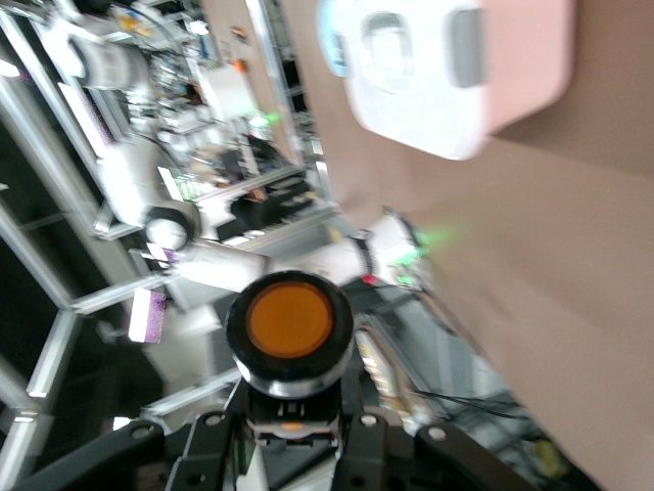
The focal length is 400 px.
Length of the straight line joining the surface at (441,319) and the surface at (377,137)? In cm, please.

51.6

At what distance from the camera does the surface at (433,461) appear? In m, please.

0.102

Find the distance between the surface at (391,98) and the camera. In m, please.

0.529

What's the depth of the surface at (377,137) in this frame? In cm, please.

102.0

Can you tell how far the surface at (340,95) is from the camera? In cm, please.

116.2

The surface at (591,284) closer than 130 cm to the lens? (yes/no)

yes

